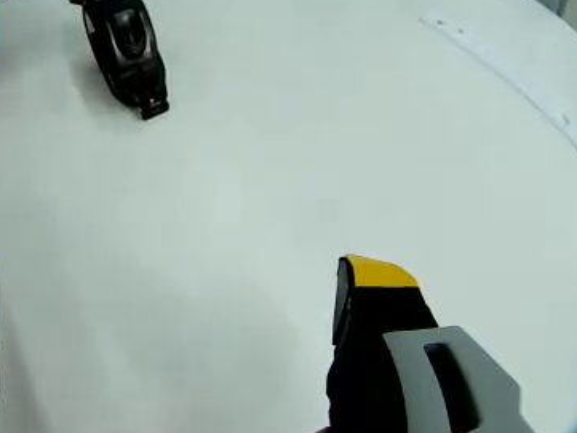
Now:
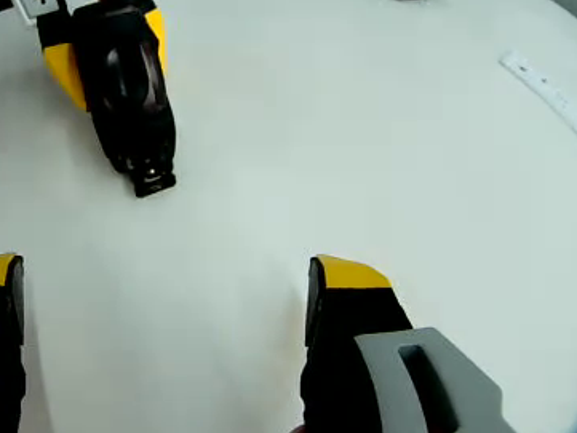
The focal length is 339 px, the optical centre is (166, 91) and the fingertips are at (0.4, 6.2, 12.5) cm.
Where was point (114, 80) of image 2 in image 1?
[125, 35]
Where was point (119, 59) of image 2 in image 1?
[128, 20]
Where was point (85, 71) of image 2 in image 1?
[95, 34]
